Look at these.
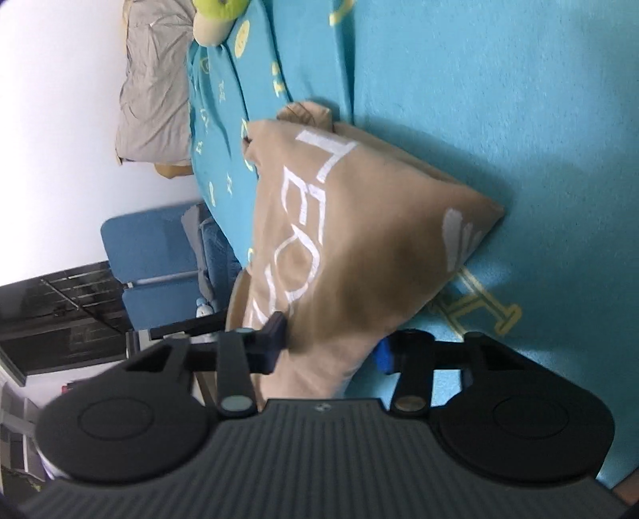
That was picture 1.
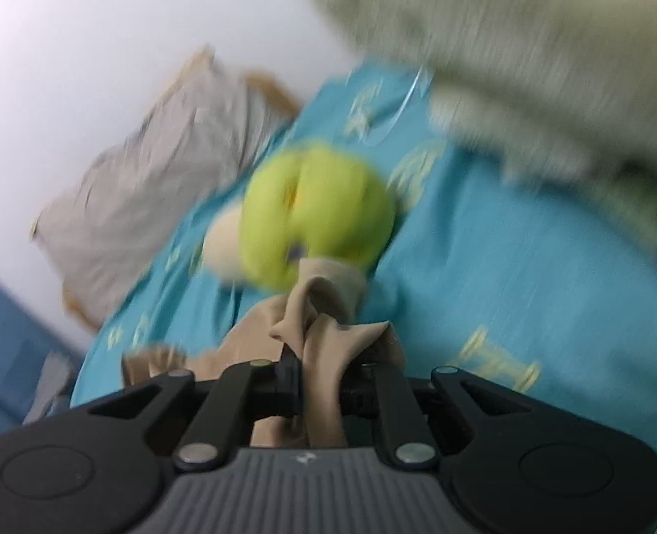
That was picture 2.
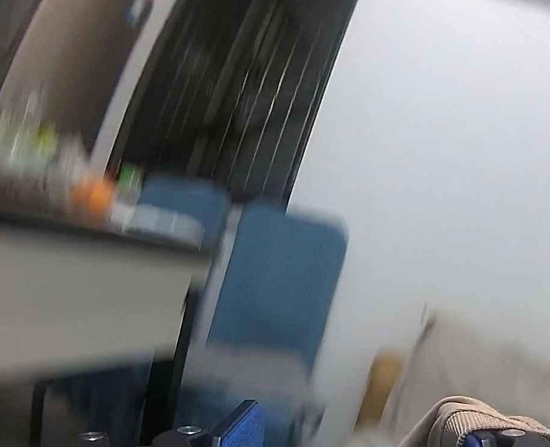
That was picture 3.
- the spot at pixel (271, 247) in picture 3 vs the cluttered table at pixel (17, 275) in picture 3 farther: spot at pixel (271, 247) in picture 3
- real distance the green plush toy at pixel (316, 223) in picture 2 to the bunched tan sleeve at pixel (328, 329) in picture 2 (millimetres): 127
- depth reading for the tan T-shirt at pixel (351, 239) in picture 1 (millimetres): 116
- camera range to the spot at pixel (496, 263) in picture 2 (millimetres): 160
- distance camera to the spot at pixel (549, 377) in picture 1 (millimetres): 55
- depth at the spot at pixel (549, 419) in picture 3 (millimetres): 911
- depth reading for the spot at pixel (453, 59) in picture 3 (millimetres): 1258
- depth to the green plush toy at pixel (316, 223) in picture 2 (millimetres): 223
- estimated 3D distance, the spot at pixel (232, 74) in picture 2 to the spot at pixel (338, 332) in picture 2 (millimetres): 898
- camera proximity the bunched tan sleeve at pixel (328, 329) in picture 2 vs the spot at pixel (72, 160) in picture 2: bunched tan sleeve at pixel (328, 329) in picture 2
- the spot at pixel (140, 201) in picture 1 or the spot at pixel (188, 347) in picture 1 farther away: spot at pixel (140, 201) in picture 1
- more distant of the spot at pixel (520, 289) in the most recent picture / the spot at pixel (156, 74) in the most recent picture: spot at pixel (156, 74) in the most recent picture
